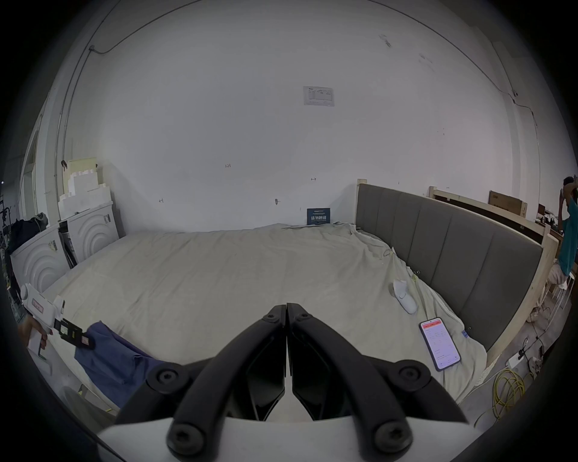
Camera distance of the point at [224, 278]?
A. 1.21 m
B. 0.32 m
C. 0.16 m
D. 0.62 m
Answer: D
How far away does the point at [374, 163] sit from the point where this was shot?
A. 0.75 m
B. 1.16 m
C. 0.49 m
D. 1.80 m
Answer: B
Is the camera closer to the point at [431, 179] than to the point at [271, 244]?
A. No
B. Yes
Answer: A
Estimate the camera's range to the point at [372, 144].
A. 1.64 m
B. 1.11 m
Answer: B
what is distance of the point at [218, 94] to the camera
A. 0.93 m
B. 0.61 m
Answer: A
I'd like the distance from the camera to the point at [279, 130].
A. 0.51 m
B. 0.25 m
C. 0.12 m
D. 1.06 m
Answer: D
